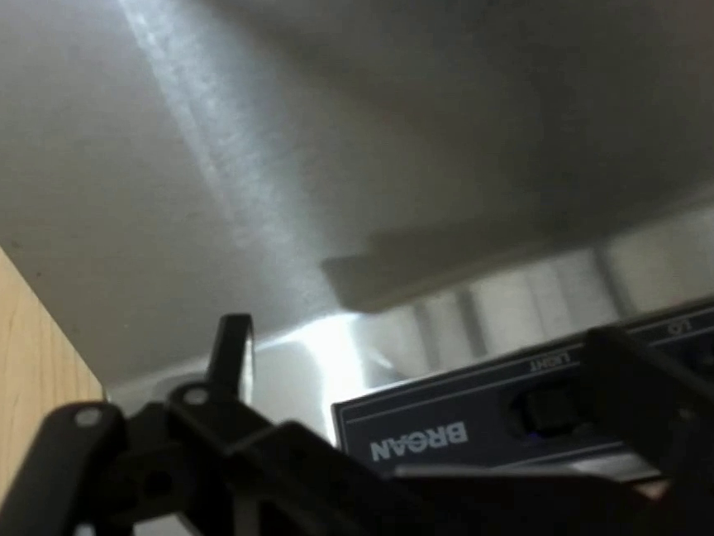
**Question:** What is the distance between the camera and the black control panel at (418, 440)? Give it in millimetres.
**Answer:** 180

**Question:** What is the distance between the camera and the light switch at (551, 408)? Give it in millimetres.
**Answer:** 167

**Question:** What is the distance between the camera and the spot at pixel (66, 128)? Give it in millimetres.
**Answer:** 142

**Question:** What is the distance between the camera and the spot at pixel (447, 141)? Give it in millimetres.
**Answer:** 154

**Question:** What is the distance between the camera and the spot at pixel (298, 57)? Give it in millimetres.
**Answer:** 135

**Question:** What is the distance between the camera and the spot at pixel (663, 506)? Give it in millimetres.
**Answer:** 82

